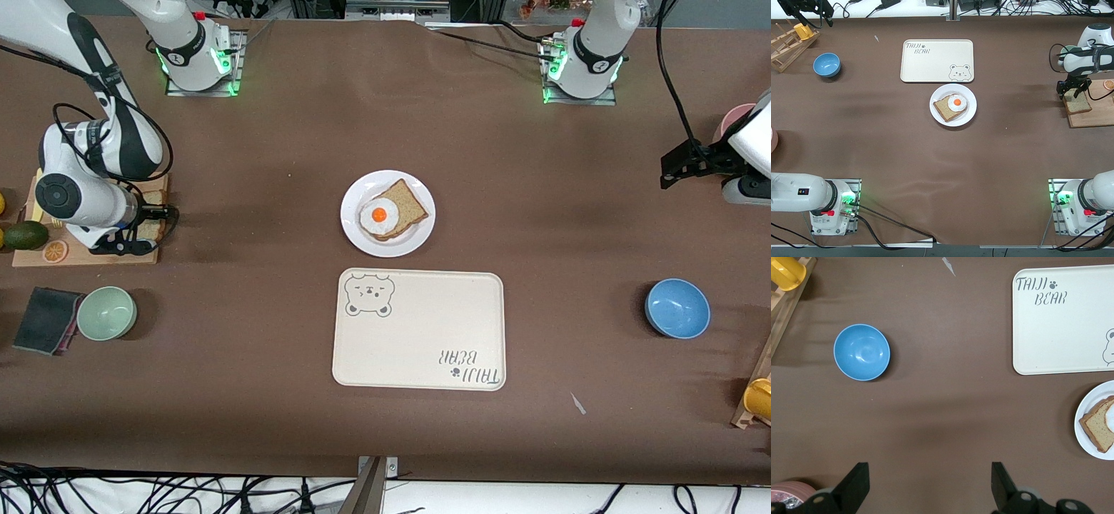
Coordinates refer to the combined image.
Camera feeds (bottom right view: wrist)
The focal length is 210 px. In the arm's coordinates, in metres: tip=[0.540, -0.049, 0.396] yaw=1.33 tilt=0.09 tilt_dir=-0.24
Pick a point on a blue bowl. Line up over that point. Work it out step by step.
Blue bowl: at (860, 351)
Spot straight below the gripper: (940, 384)
Gap right in the picture ≈ -0.201 m
Gap up in the picture ≈ 0.091 m
Picture right, in the arm's axes = (cos(yaw), sin(yaw)) = (cos(1.33), sin(1.33)) = (0.238, 0.971)
Picture up, in the arm's axes = (-sin(yaw), cos(yaw)) = (-0.971, 0.238)
Move = gap right * picture right + gap up * picture up = -0.201 * (0.238, 0.971) + 0.091 * (-0.971, 0.238) = (-0.136, -0.174) m
Goal = tip + move = (0.540, -0.049) + (-0.136, -0.174) = (0.404, -0.223) m
Length of the move = sqrt((-0.136)^2 + (-0.174)^2) = 0.221 m
Lined up before the move (within 0.02 m)? 0.221 >= 0.02, so no
